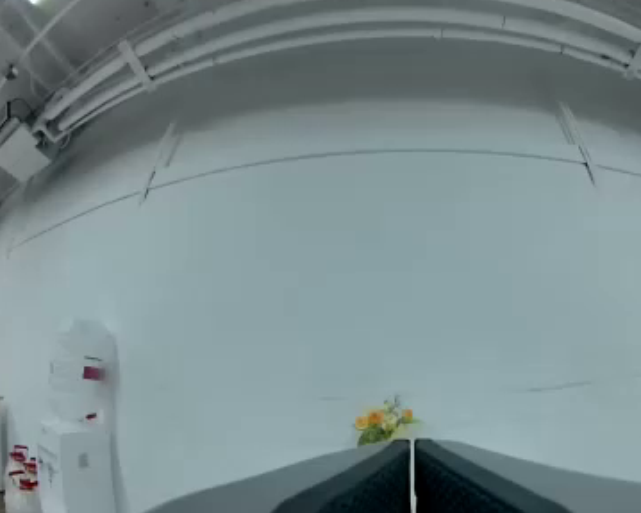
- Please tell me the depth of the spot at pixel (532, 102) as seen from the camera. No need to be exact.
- It's 120 cm away.
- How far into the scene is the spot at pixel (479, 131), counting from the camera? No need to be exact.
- About 116 cm.
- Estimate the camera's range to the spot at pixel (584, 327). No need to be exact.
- The spot at pixel (584, 327) sits about 63 cm away.
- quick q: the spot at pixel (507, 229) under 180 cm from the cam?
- yes
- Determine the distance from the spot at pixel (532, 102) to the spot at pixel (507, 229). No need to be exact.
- I'd say 100 cm.
